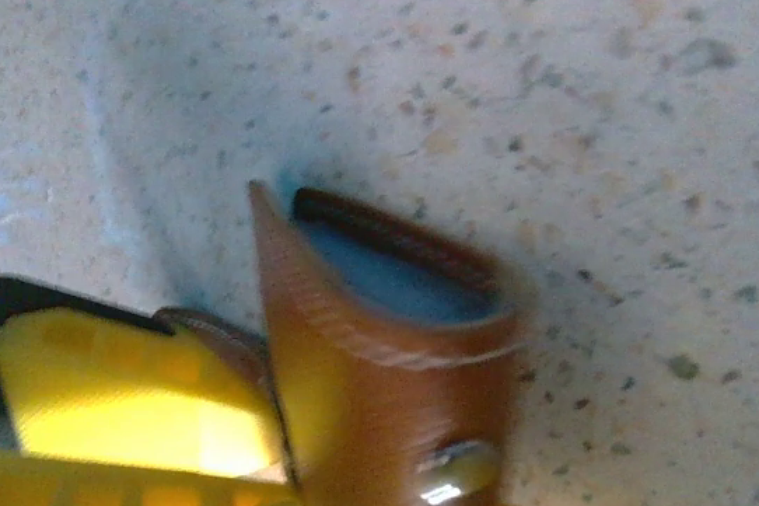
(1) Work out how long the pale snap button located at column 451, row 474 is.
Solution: around 0.4 inches
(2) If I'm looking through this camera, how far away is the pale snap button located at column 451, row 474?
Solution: around 2.8 inches
